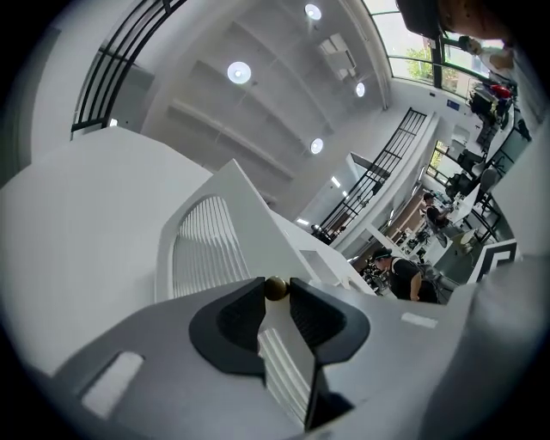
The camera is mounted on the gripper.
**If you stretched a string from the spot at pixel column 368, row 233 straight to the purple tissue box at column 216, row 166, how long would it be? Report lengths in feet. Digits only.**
Not in view

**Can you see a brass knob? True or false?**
True

